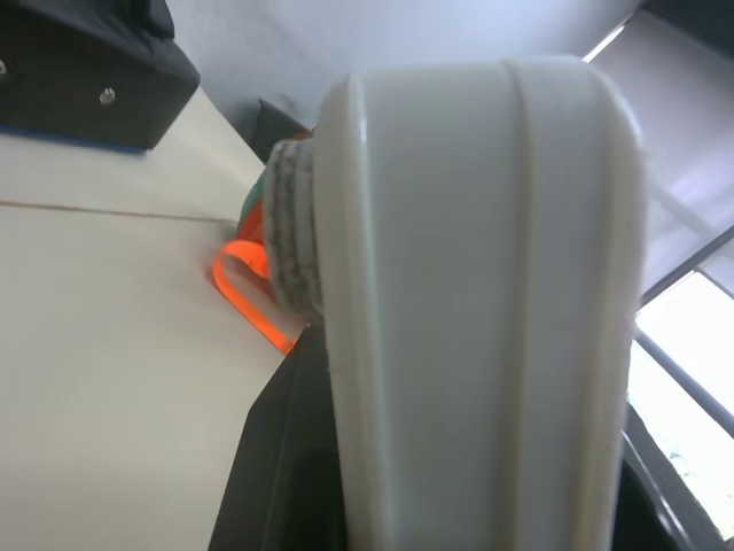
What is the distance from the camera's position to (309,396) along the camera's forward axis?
0.063 meters

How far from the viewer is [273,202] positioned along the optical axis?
0.057m

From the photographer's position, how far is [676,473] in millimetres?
63

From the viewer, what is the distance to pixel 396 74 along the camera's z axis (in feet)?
0.180

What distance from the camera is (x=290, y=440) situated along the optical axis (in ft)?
0.193

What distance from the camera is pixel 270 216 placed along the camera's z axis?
5.8 cm

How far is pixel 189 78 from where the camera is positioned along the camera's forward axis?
420mm

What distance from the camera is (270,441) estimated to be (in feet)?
0.195
